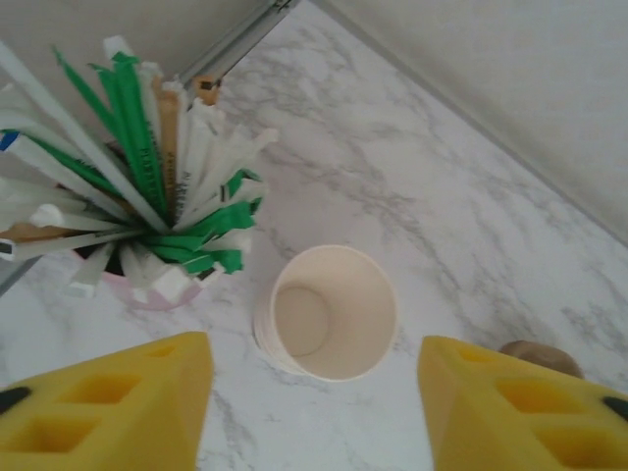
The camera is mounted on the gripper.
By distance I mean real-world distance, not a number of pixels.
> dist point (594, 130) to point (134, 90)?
That's roughly 56.6 cm.
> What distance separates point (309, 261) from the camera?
Somewhere near 28.0 cm.
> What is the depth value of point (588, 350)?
That's 51.8 cm.
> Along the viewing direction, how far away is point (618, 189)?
I'd say 55.9 cm.
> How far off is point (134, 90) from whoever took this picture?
About 21.7 cm.
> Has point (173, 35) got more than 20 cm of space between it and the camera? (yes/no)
yes
